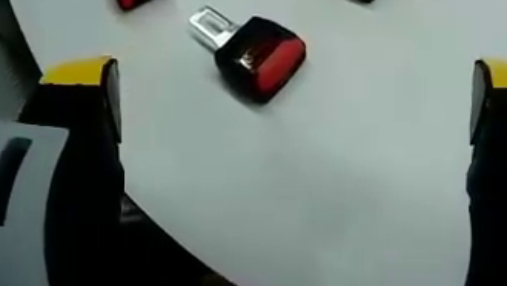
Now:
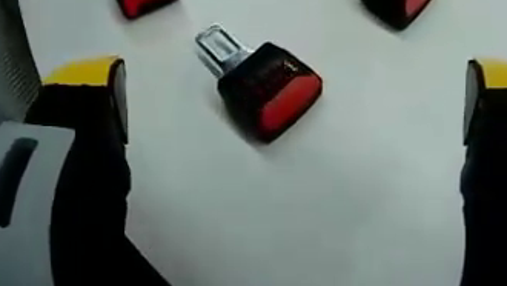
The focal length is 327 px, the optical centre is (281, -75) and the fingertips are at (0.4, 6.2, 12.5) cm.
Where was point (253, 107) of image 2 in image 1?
[248, 74]
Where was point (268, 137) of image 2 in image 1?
[263, 98]
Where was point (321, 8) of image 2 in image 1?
out of view
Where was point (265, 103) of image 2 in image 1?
[258, 69]
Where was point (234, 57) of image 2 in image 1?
[226, 32]
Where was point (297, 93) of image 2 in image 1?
[285, 57]
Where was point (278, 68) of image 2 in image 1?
[267, 37]
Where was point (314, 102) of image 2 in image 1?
[300, 63]
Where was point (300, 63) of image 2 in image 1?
[286, 31]
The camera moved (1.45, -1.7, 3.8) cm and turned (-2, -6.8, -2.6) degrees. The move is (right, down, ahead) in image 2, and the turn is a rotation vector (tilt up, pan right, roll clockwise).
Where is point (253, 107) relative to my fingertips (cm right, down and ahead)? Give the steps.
In image 1: (248, 74)
Lens distortion: too large to triangulate
Depth by eye ≈ 16.4 cm
Right of the camera ≈ -1.6 cm
Down from the camera ≈ 10.4 cm
From the fingertips = (right, down, depth) - fingertips = (-1.6, 10.4, 16.4) - (0.4, 6.2, 12.5) = (-2.0, 4.2, 3.9) cm
Is that point where the fingertips would close? no
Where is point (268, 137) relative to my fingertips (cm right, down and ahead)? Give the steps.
In image 1: (263, 98)
Lens distortion: too large to triangulate
Depth by eye ≈ 16.6 cm
Right of the camera ≈ -0.8 cm
Down from the camera ≈ 12.8 cm
From the fingertips = (right, down, depth) - fingertips = (-0.8, 12.8, 16.6) - (0.4, 6.2, 12.5) = (-1.2, 6.6, 4.1) cm
Is that point where the fingertips would close? no
